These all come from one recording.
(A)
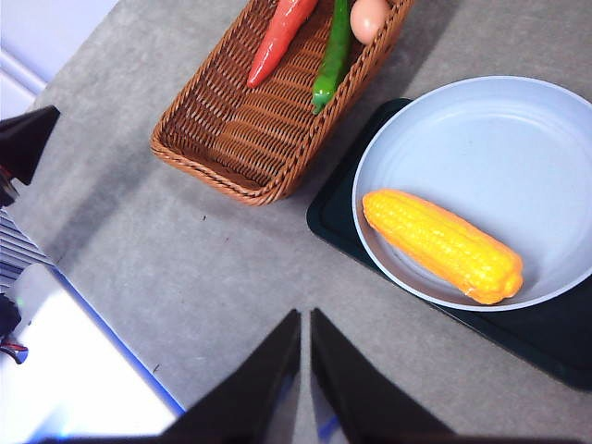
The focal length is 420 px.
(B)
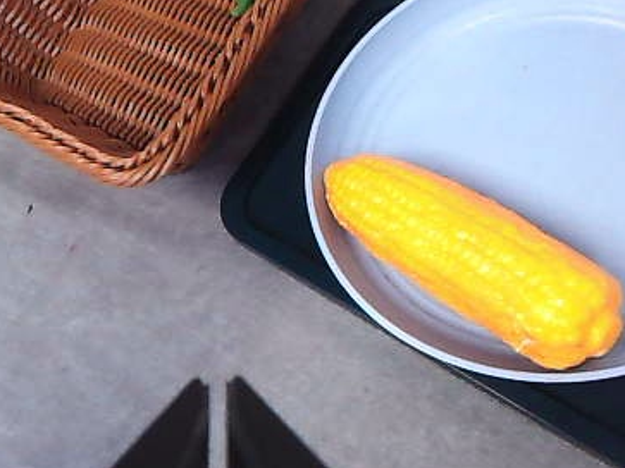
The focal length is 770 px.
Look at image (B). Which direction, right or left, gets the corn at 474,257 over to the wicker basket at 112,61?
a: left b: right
a: left
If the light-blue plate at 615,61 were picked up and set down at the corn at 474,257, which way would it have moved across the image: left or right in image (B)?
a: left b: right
a: left
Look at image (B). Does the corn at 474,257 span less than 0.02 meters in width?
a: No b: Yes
a: No
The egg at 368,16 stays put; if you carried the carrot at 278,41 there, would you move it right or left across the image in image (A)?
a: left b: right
b: right
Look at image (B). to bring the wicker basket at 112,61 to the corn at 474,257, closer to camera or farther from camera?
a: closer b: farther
a: closer
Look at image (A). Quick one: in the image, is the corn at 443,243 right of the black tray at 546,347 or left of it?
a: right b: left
b: left
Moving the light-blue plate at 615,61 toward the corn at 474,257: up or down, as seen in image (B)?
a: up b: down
b: down
